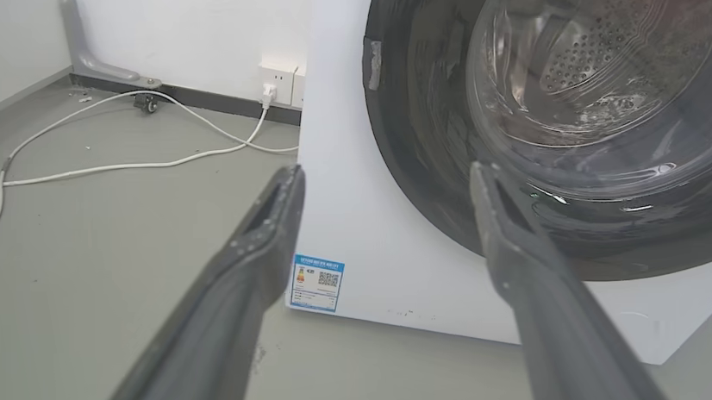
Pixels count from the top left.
Of point (508, 14) and point (150, 32), nearest the camera position is point (508, 14).
The estimated depth of point (219, 70) from the camera is 1.130 meters.
Relative to the camera, point (257, 163) sits at a depth of 1.043 meters.
